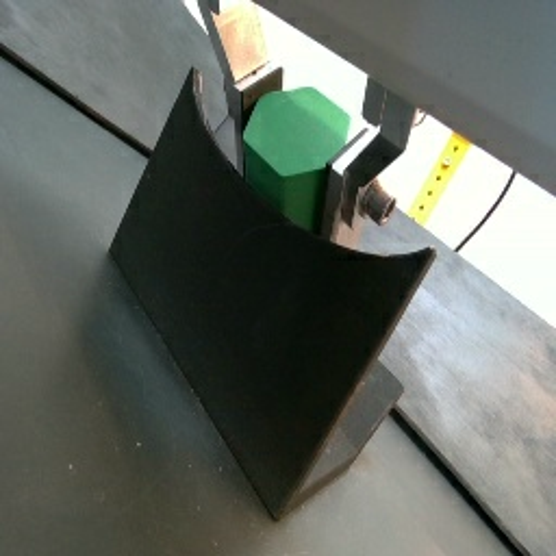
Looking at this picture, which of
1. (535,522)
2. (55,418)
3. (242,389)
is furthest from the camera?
(535,522)

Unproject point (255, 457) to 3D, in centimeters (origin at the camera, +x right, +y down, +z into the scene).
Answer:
(-0.5, 4.2, 10.8)

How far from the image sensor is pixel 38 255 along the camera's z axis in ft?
0.389

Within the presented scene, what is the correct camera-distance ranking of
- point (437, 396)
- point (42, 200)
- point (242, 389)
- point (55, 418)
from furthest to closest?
point (437, 396) > point (42, 200) > point (242, 389) > point (55, 418)

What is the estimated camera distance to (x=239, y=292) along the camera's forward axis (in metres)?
0.121

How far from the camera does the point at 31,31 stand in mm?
315

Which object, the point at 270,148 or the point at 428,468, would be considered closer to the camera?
the point at 270,148

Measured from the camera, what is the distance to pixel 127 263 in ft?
0.505

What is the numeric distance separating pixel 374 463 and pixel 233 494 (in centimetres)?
12.0

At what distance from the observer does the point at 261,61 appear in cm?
13.3

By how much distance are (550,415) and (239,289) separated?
0.327m

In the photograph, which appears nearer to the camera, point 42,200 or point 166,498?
point 166,498

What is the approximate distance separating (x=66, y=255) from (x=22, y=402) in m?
0.068

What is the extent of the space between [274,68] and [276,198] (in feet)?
0.145

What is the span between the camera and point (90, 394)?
0.292 ft

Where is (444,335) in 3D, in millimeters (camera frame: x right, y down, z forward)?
(175, 42, 342)

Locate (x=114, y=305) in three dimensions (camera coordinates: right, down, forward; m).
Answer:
(-0.060, 0.007, 0.129)

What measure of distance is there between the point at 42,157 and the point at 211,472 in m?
0.173

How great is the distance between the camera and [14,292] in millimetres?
97

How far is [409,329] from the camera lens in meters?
0.344

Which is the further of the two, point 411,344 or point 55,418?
point 411,344

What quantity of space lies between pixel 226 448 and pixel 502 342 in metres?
0.340

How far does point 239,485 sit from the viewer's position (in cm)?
10.3
